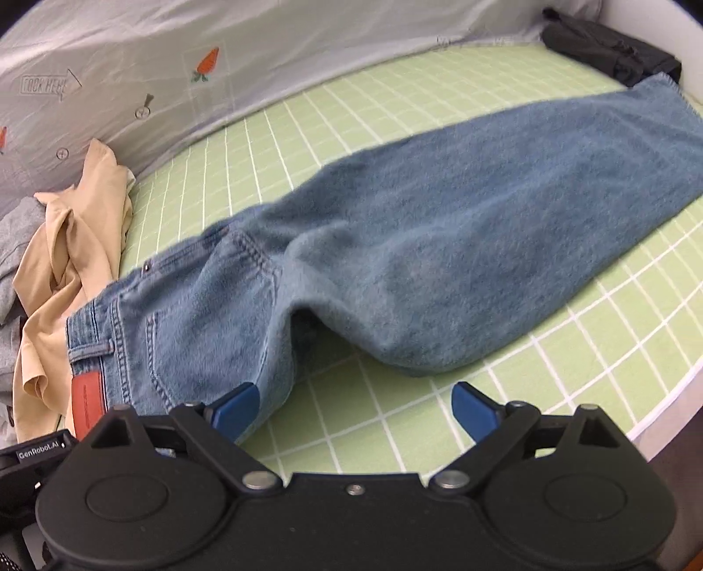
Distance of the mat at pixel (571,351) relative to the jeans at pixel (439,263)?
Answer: about 4.3 in
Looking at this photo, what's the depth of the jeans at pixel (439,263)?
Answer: about 8.0 in
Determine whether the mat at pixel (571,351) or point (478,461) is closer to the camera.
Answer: point (478,461)
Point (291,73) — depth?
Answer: about 18.8 in
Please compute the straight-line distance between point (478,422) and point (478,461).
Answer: about 1.6 in
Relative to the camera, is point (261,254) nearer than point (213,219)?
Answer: yes
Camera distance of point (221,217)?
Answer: about 13.5 in
